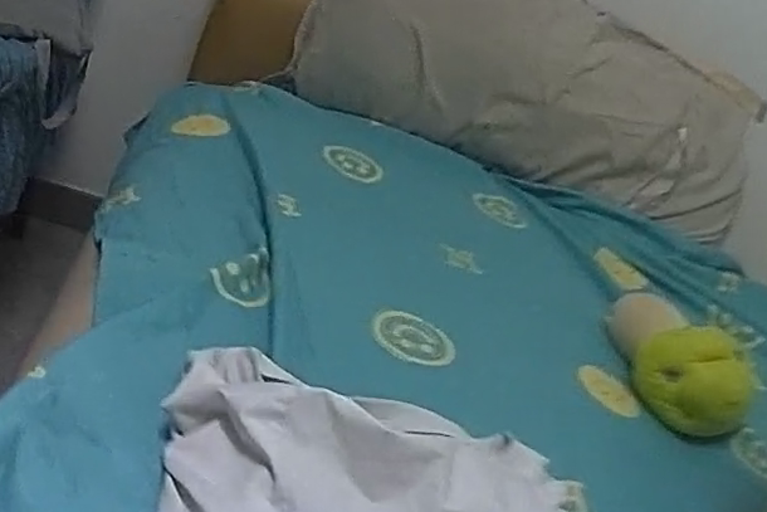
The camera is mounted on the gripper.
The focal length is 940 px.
Input: Suppose a robot must pull the yellow-green toy, not push it, so it lines up with the image centre. Which side of the yellow-green toy should the gripper hold, left or right?
[A] left [B] right
Output: A
Input: Pushing the yellow-green toy from its right side in the image, would it travel toward the edge or the middle of the photo?
[A] the middle [B] the edge
Output: A
